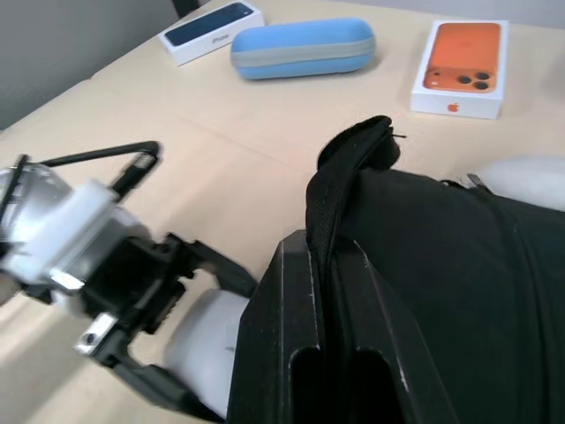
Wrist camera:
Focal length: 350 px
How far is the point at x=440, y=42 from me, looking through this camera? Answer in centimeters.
Approximately 42.4cm
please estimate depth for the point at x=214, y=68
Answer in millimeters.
Approximately 533mm
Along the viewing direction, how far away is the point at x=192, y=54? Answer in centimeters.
Approximately 56.3cm
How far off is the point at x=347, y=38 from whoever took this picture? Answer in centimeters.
Approximately 42.2cm
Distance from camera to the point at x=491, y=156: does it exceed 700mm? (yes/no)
No
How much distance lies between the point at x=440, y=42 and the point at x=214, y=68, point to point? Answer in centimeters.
Approximately 32.2cm
